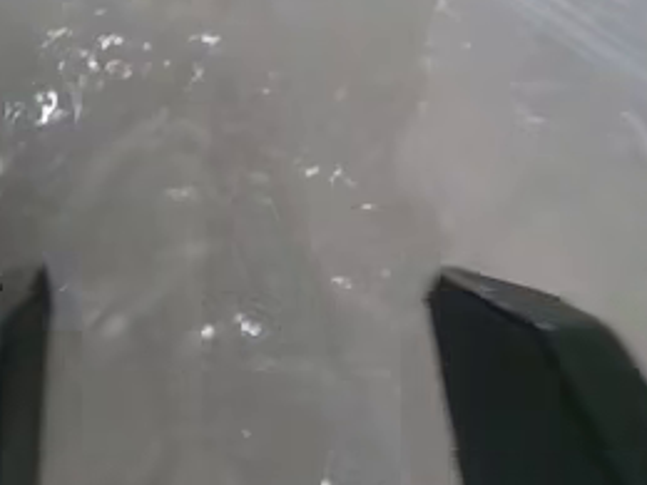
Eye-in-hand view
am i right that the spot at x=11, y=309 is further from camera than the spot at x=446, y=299 No.
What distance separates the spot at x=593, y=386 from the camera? 0.080 m.
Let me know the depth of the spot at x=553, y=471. 0.080 m.
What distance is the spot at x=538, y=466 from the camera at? 0.082 m.
